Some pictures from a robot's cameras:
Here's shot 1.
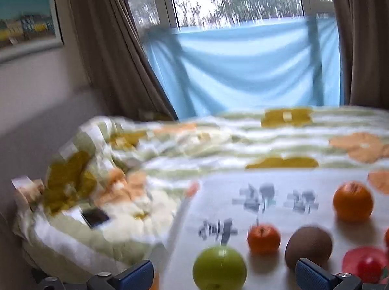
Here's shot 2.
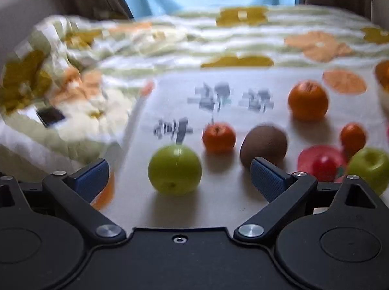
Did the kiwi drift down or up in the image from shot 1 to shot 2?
up

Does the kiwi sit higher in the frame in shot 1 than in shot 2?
no

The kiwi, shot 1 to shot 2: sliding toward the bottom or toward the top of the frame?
toward the top

